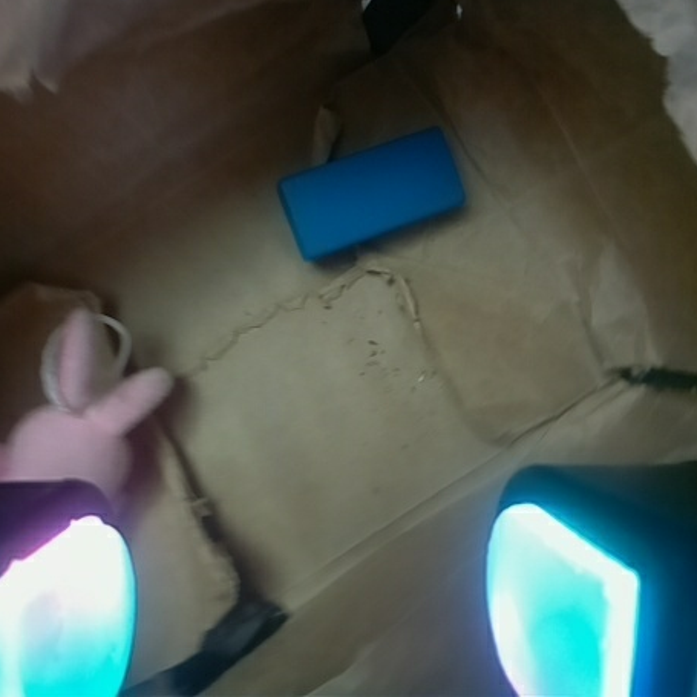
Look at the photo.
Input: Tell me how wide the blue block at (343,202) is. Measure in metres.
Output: 0.031m
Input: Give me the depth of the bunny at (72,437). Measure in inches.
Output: 6.4in
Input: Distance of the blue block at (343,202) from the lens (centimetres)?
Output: 18.4cm
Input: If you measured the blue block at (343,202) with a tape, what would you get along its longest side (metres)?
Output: 0.064m
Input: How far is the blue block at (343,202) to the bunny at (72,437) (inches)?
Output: 4.9in
